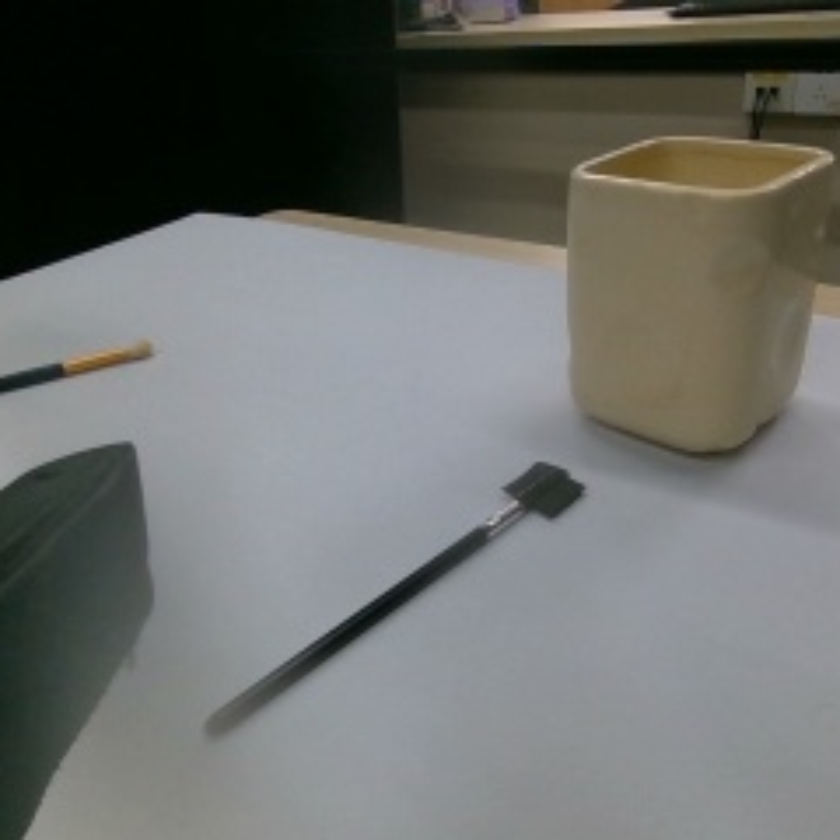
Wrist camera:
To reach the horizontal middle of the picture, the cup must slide left.
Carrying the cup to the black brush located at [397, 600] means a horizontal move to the left in the frame.
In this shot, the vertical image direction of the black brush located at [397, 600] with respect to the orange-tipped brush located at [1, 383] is down.
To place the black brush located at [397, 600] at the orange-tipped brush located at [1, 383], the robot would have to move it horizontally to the left in the image.
